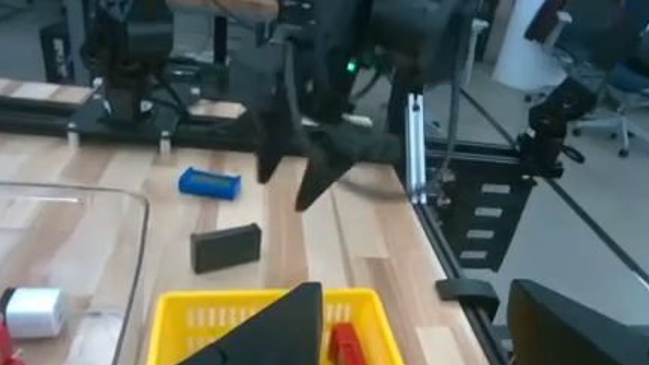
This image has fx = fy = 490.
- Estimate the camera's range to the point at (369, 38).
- ~38.8 cm
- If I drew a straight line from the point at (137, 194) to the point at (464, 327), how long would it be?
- ~38.7 cm
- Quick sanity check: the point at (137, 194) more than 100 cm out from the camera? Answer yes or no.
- no
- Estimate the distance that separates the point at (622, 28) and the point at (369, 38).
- ~46.3 cm
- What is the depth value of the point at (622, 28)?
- ~64.4 cm
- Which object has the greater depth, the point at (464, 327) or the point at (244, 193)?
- the point at (244, 193)
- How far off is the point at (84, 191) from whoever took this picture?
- ~57.2 cm
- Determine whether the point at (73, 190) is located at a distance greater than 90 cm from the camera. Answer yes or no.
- no
